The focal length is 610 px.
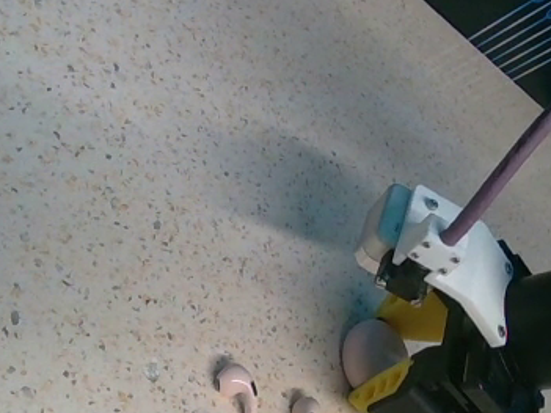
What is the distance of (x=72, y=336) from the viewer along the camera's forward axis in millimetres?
245

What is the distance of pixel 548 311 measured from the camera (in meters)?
0.274

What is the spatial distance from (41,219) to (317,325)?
17.0 centimetres

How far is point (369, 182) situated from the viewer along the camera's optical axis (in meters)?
0.451

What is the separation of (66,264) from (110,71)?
0.354 ft

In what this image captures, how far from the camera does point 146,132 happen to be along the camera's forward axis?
0.314 meters

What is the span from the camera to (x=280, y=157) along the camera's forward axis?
386 mm

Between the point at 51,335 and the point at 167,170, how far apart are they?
0.357 feet

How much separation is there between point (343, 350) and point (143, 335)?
0.134 metres

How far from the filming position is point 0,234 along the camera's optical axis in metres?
0.240

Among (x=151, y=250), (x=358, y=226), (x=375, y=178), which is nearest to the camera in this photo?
(x=151, y=250)

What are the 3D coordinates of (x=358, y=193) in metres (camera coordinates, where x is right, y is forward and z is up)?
(0.059, 0.435, 0.008)

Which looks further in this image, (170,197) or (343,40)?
(343,40)

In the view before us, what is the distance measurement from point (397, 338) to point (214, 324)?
131 millimetres

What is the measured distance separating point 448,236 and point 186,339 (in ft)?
0.420

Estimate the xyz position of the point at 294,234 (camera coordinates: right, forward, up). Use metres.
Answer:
(0.011, 0.369, -0.018)

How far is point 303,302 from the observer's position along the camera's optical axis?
35.2 centimetres

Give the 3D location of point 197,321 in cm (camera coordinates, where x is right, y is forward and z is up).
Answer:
(-3.8, 29.2, -5.5)

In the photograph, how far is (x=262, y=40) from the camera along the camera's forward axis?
1.371 feet

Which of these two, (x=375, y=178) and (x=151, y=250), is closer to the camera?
(x=151, y=250)

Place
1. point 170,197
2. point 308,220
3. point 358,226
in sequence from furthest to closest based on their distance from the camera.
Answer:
point 358,226
point 308,220
point 170,197

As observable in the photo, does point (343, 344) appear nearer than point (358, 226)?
Yes

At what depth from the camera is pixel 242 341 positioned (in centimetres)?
30.8
